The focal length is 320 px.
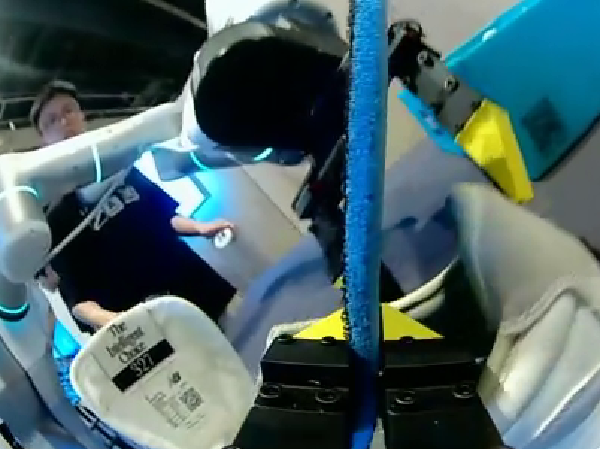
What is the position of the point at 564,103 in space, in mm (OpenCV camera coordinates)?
(247, -112, 203)

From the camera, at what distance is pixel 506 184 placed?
0.093 meters

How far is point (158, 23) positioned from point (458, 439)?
19.018ft

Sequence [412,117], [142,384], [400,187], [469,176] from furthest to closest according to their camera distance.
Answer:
[412,117] > [400,187] > [469,176] > [142,384]

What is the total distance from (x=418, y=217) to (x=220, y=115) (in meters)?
0.333

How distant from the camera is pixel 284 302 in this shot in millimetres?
585

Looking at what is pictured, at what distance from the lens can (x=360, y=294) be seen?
0.081m

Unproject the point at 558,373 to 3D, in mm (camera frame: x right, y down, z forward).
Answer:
(65, 44, 56)

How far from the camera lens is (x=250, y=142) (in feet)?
0.572

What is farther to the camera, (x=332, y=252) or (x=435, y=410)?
(x=332, y=252)

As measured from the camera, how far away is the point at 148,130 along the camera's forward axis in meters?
0.598

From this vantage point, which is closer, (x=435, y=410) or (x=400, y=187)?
(x=435, y=410)

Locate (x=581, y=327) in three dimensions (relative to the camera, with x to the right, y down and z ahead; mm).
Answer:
(72, 31, 56)

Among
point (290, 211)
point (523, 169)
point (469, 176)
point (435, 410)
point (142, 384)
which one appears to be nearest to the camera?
point (435, 410)

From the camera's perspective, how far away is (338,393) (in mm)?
72

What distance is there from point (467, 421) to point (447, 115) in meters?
0.106

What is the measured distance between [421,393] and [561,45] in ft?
1.064

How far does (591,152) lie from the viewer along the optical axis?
7.21 inches

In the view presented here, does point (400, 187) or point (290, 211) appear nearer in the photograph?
point (400, 187)

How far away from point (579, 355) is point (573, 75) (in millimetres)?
294

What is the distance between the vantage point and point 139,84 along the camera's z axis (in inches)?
206.20

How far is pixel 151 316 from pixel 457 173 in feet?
1.388

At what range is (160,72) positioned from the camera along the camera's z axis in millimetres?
5286
